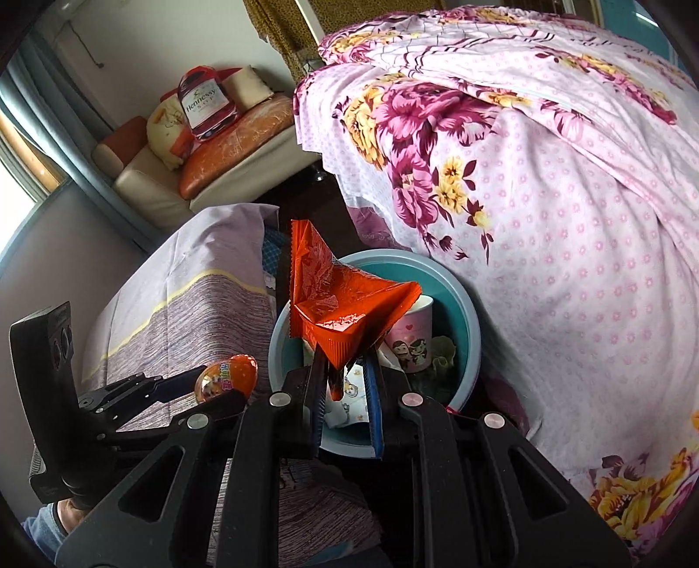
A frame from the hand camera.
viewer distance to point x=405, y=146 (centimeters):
25.7
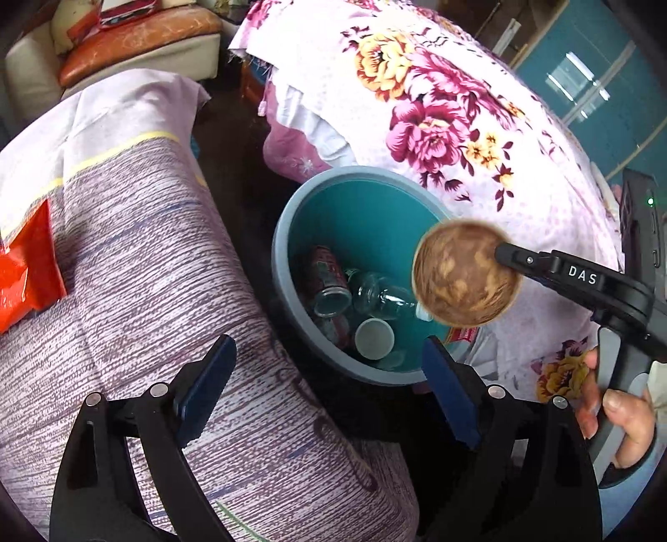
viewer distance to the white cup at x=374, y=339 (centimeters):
34.9
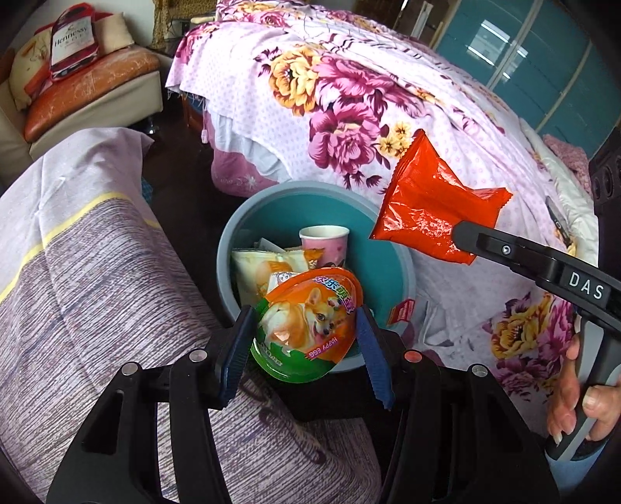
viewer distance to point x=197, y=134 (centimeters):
72.1
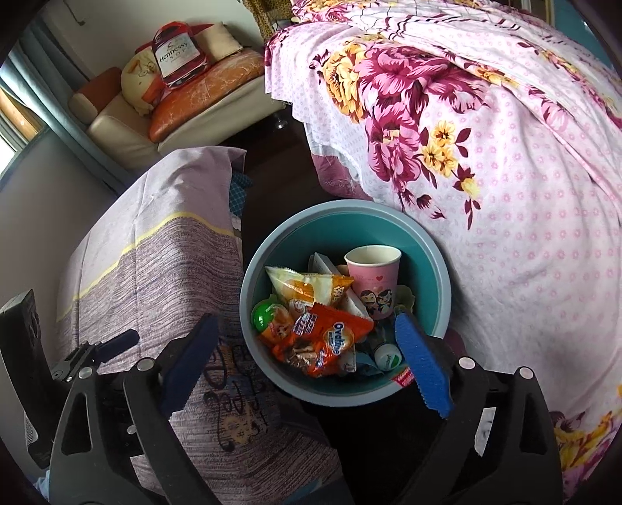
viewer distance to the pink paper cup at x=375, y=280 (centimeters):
28.0
